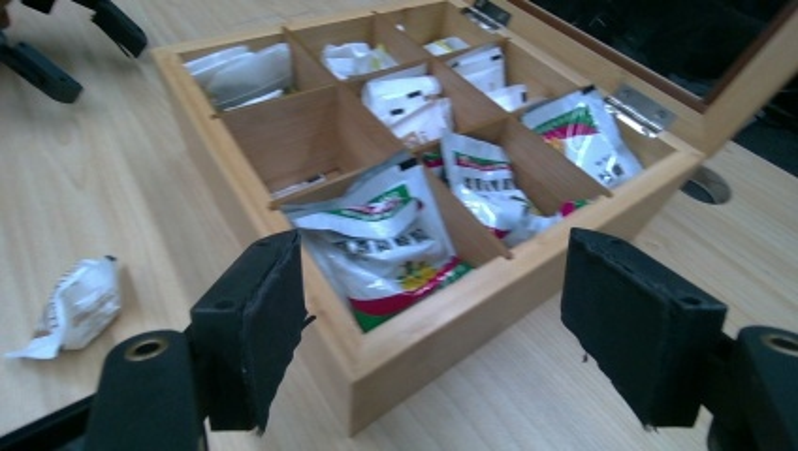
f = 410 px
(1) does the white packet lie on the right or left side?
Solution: left
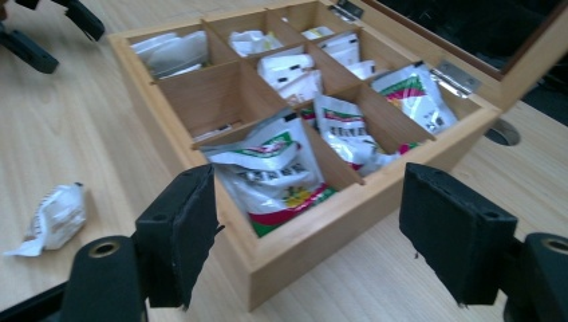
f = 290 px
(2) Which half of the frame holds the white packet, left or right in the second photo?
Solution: left
